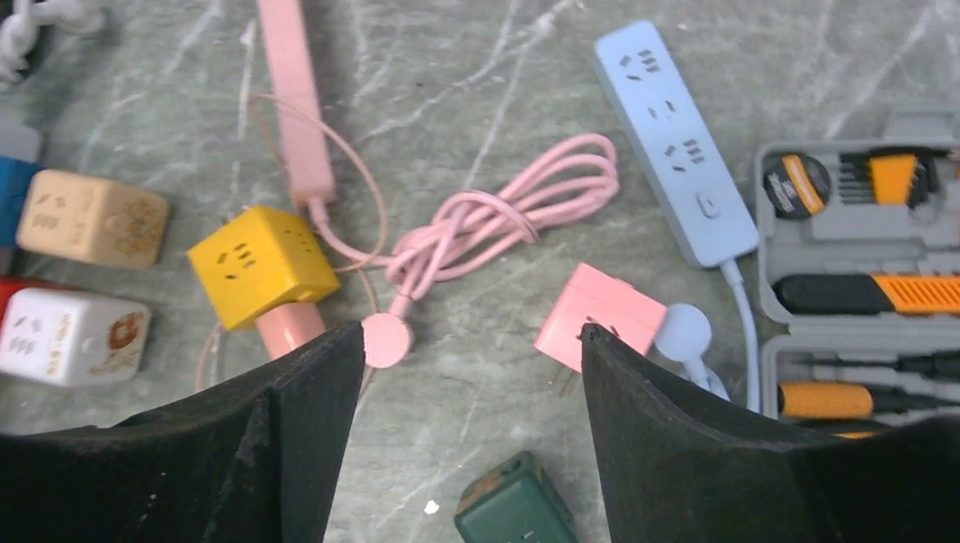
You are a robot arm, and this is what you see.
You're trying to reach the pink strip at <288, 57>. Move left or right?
left
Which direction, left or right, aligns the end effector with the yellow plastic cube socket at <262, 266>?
left
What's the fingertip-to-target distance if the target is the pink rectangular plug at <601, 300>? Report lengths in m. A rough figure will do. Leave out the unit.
0.16
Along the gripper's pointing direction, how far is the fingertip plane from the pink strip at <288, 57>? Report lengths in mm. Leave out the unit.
246
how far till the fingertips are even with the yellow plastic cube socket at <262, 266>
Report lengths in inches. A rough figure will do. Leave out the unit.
4
